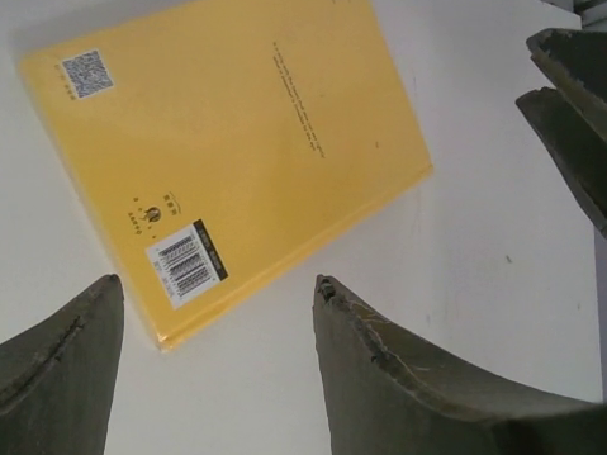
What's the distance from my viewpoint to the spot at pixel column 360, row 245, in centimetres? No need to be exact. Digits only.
35
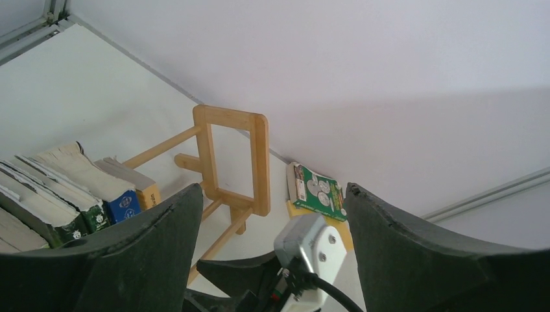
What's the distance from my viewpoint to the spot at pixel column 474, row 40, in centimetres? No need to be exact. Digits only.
55
